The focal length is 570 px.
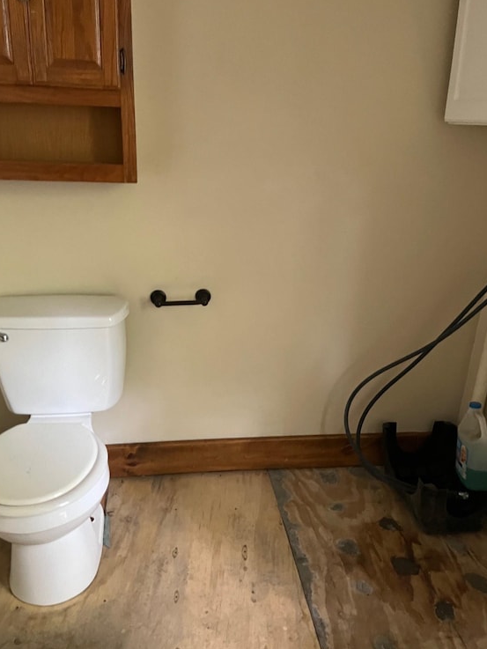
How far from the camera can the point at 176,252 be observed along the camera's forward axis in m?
1.96

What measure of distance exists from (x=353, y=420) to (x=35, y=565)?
4.26 feet

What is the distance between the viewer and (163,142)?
1.84 m

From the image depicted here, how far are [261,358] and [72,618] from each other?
1066mm

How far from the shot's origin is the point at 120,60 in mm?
1572

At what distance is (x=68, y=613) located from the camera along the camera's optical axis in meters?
1.62

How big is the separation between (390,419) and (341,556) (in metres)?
0.66

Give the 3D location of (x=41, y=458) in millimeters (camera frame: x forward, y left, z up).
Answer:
(1604, 579, -384)

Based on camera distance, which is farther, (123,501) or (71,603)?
(123,501)

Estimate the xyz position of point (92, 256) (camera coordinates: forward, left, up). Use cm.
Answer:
(192, 51, 23)

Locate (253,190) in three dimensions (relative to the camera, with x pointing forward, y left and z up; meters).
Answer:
(1.93, -0.03, 0.45)

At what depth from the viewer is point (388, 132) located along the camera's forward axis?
1.93 metres

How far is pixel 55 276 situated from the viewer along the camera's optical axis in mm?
1921

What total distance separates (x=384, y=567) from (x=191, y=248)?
1239 mm

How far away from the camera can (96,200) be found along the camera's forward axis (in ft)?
6.11

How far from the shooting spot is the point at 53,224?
1865 millimetres

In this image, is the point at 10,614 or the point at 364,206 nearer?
the point at 10,614

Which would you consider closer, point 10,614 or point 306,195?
point 10,614

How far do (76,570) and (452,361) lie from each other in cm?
158

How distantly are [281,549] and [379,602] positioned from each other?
1.15 ft

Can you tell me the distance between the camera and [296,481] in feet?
7.29
